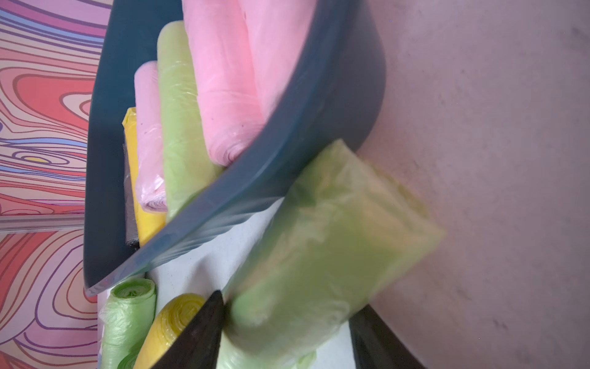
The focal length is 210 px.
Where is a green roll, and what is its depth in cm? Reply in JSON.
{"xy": [191, 172], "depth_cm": 13.4}
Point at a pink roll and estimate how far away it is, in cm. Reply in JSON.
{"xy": [150, 186], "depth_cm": 16.3}
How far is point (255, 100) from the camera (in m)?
0.109
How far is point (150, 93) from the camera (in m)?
0.186
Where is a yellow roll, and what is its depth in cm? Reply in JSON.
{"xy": [179, 311], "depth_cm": 16.4}
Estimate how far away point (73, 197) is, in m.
0.564
